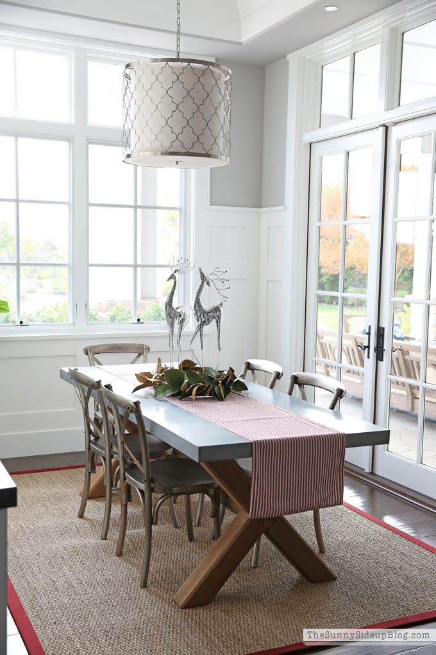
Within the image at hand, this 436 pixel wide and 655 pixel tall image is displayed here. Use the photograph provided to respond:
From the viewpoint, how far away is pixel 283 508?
2.64 m

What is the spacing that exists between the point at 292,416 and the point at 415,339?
1.53 metres

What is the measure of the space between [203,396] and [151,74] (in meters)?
1.60

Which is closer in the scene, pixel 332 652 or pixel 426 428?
pixel 332 652

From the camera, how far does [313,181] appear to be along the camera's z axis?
17.2 ft

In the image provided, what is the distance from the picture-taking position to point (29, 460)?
4.84 metres

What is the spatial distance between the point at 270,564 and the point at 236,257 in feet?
10.2

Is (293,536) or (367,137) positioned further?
(367,137)

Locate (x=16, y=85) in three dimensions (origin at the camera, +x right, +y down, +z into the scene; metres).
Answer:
(-1.50, -1.81, 4.85)

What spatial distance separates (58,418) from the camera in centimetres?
504

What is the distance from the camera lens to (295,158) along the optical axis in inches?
207

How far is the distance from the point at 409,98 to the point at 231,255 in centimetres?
207

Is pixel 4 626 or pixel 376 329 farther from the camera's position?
pixel 376 329

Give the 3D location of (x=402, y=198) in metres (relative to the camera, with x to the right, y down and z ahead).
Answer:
(1.22, -0.85, 4.28)

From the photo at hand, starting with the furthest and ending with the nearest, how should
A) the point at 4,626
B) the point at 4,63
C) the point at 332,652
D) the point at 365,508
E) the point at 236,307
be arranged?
1. the point at 236,307
2. the point at 4,63
3. the point at 365,508
4. the point at 332,652
5. the point at 4,626

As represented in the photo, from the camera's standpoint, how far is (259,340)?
5.83 metres

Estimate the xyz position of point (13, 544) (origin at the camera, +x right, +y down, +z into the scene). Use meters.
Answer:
(-1.06, 1.12, 3.35)

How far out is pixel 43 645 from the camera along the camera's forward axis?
245 cm

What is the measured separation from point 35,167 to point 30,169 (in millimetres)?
42

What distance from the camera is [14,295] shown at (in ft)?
16.3

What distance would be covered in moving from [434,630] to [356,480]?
1.88 m

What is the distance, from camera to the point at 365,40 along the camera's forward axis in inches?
179

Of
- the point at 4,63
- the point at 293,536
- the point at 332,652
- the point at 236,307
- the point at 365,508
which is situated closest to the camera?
the point at 332,652
